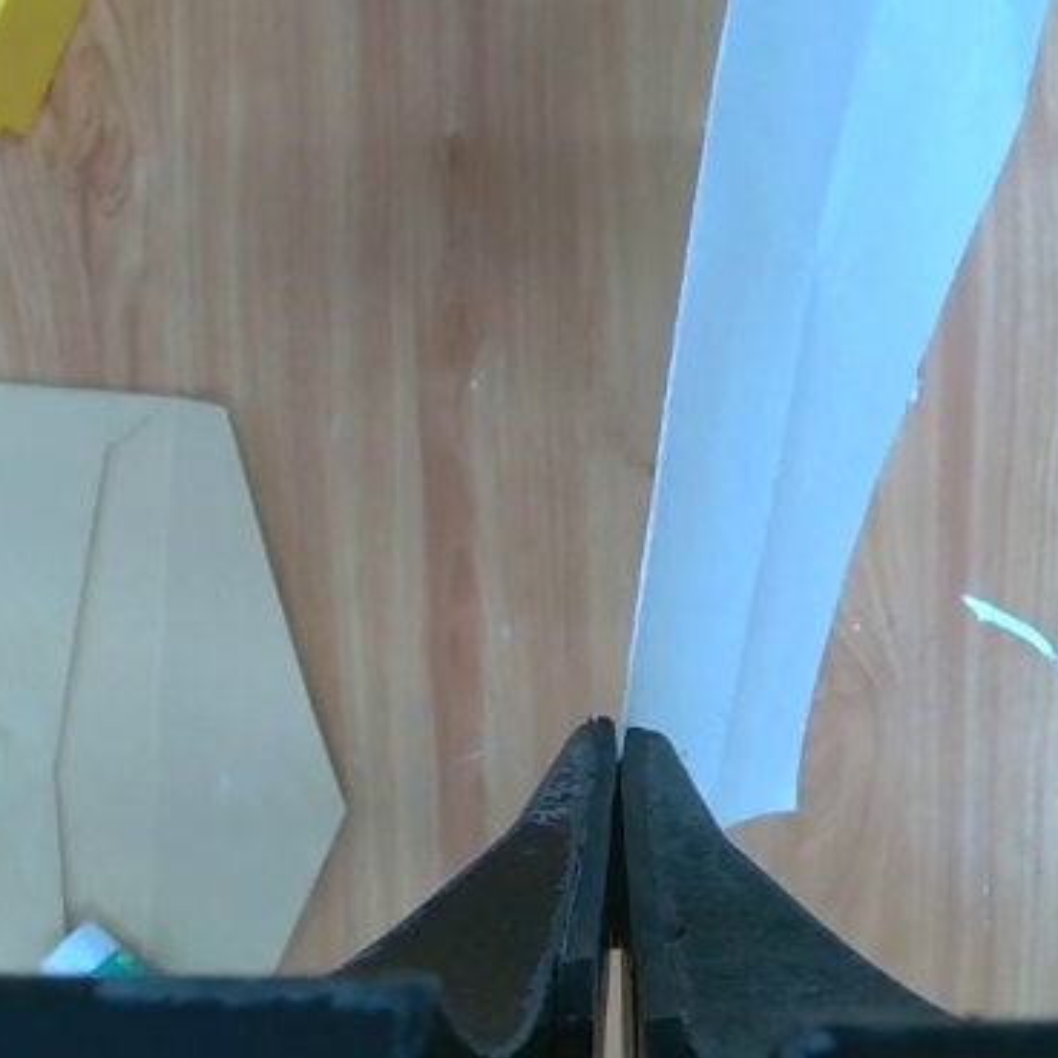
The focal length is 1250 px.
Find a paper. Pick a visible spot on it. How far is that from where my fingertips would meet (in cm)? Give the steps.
Where the fingertips would meet: pixel (617, 755), depth: about 14.9 cm
Paper: pixel (61, 754), depth: about 35.7 cm
Ahead = object depth - fingertip depth = 35.7 - 14.9 = 20.8 cm
Right of the fingertips: about -16.2 cm
Down from the fingertips: about 2.4 cm
Total distance = sqrt(ahead^2 + right^2 + down^2) = sqrt(20.8^2 + (-16.2)^2 + 2.4^2) = 26.5 cm
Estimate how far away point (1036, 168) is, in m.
0.330
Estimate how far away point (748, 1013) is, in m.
0.071
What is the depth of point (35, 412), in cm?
35.0
